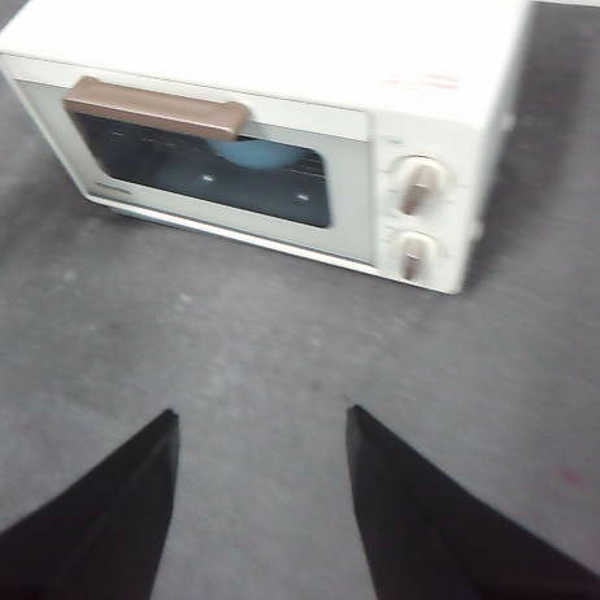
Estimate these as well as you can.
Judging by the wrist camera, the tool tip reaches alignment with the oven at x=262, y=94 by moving up.
